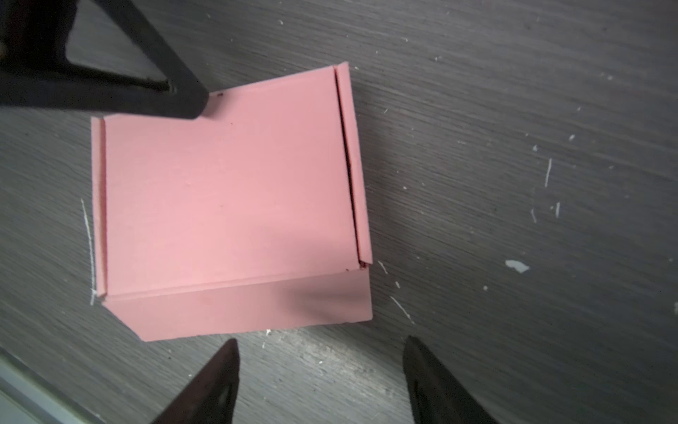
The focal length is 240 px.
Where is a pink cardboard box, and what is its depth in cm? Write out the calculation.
Pixel: (231, 228)
Opposite edges: (94, 221), (364, 190)
Size in pixels = sqrt((364 - 94)**2 + (221 - 190)**2) = 272 px
Actual size ~ 14.7 cm
Depth = focal length * actual size / size in pixels = 240 * 14.7 / 272 = 13.0 cm
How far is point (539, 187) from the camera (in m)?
0.142
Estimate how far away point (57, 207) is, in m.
0.198
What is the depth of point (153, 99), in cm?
10.2
